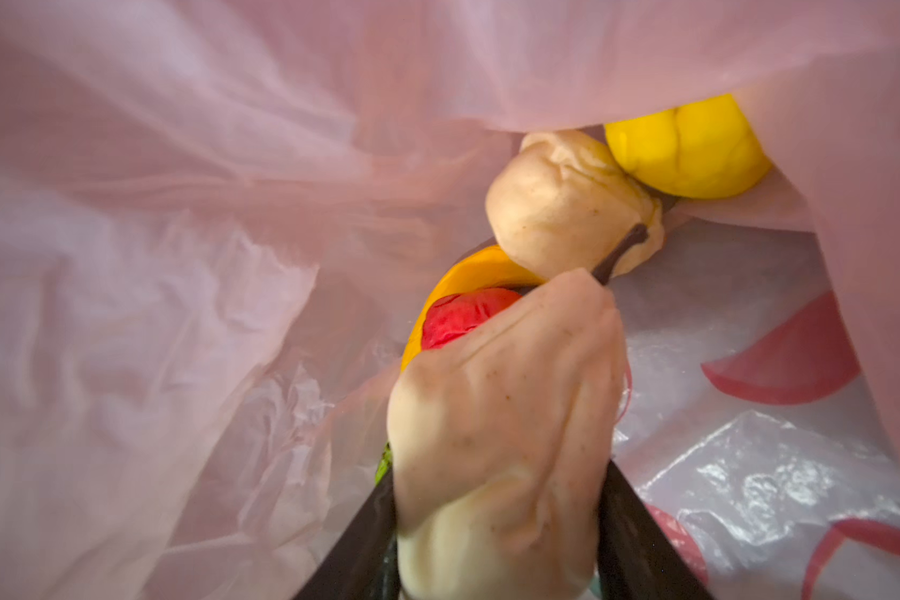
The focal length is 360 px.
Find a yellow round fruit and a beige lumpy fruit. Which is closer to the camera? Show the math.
Yellow round fruit: pixel (692, 145), depth: about 12.4 cm
Beige lumpy fruit: pixel (504, 412), depth: about 8.0 cm
Depths: 8.0 < 12.4
Closer to the camera: beige lumpy fruit
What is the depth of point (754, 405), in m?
0.149
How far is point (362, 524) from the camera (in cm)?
7.2
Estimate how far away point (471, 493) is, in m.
0.076
